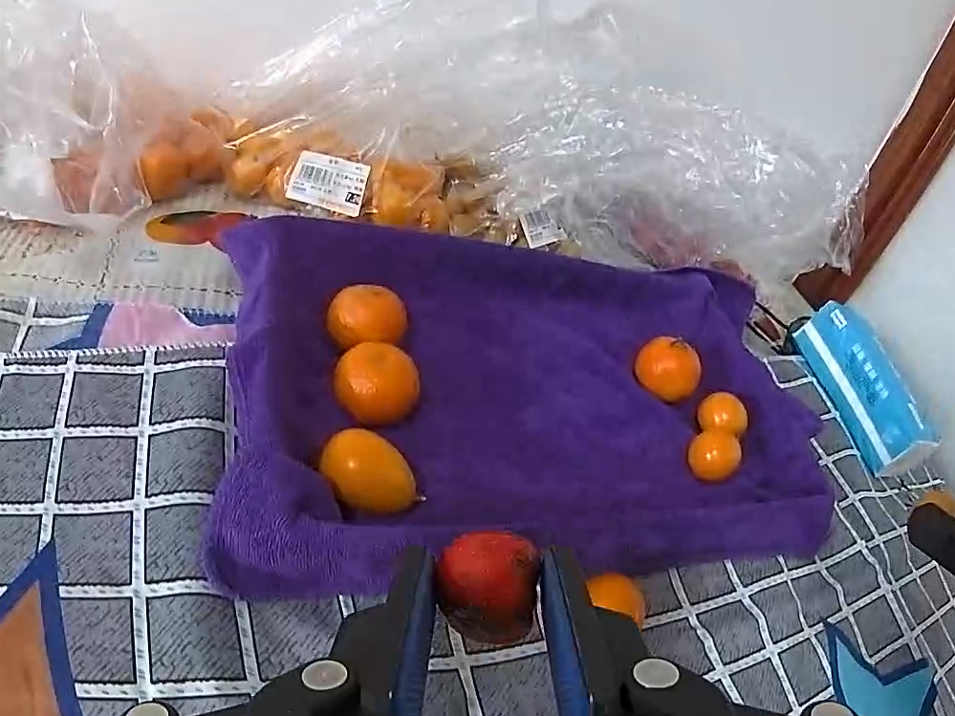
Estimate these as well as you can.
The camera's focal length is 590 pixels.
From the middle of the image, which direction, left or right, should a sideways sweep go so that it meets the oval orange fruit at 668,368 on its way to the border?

right

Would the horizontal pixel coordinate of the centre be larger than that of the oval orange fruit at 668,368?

no

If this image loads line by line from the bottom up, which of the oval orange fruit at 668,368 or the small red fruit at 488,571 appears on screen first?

the small red fruit

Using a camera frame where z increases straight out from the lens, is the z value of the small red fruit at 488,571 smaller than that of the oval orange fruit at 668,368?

yes

